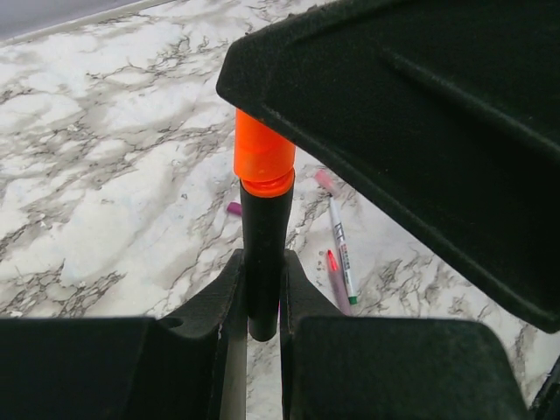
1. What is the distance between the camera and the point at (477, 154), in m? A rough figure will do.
about 0.06 meters
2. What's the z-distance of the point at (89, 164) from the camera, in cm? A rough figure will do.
about 37 centimeters
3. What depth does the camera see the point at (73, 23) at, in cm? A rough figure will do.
about 45 centimeters
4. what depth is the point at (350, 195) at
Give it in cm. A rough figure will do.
about 44 centimeters
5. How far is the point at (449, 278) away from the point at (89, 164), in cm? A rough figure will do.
about 44 centimeters
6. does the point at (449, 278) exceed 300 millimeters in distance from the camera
yes
